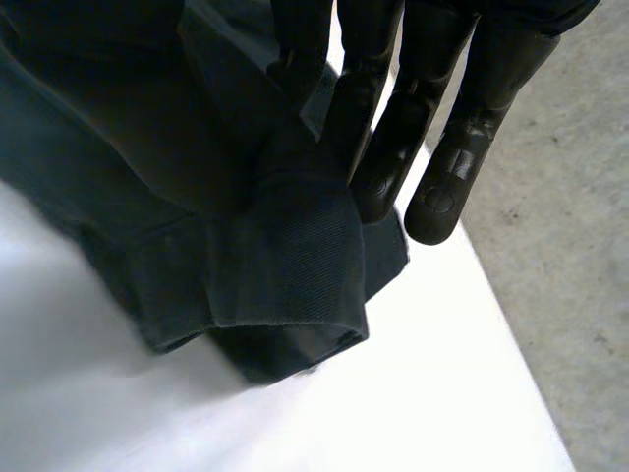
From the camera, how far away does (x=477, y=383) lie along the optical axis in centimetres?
45.5

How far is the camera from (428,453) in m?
0.342

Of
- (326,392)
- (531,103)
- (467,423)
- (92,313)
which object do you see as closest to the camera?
(92,313)

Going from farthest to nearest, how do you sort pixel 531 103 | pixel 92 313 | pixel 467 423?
1. pixel 531 103
2. pixel 467 423
3. pixel 92 313

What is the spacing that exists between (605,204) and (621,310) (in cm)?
14.4

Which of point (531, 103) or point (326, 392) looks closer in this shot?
point (326, 392)

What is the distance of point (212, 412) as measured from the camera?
0.220 metres

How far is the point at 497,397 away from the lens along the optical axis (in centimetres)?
48.2

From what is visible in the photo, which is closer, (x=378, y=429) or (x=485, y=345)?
(x=378, y=429)

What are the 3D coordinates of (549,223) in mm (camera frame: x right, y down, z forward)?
(345, -13, 556)

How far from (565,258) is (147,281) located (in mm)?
565

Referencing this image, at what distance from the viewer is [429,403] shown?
0.371 m

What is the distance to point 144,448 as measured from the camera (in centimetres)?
19.1

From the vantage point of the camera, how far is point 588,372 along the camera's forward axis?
546 millimetres

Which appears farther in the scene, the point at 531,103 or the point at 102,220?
the point at 531,103

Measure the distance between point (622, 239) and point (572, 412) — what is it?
0.264 meters

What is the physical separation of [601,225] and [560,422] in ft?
0.984

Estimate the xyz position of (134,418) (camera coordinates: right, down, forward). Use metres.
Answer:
(-0.089, 0.093, 0.192)

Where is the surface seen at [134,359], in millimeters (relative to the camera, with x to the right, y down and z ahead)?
(-93, 66, 202)

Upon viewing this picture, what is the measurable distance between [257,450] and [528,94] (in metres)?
0.578

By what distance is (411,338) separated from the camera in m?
0.387

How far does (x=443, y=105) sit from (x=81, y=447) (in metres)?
0.639

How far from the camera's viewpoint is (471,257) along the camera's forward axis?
23.86 inches
